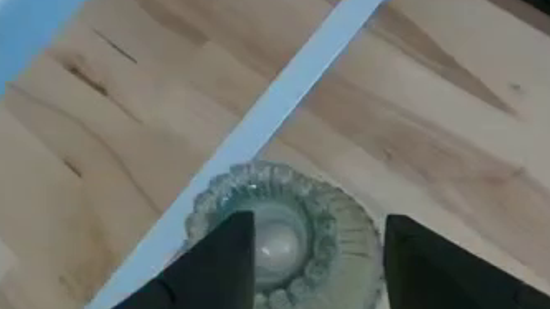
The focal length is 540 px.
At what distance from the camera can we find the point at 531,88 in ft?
0.733

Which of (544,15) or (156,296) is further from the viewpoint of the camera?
(544,15)

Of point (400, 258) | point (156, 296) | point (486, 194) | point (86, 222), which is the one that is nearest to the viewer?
point (156, 296)

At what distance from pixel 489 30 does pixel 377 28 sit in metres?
0.048

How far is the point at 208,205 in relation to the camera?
225 millimetres

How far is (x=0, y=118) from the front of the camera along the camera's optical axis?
25.6 centimetres

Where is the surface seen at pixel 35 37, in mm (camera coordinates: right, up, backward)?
(-43, 21, -94)

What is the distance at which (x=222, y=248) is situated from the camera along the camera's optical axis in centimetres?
8.5

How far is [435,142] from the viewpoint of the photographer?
224 millimetres

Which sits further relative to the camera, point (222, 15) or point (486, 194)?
point (222, 15)

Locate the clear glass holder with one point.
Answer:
(281, 253)

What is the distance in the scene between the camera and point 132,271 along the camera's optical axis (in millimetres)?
226

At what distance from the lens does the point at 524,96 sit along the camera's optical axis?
0.223 metres

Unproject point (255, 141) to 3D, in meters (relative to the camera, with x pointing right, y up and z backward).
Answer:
(-0.009, 0.006, -0.234)

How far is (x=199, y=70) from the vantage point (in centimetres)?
24.8

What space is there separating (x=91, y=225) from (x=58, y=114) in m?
0.057

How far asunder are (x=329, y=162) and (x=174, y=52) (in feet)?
0.297
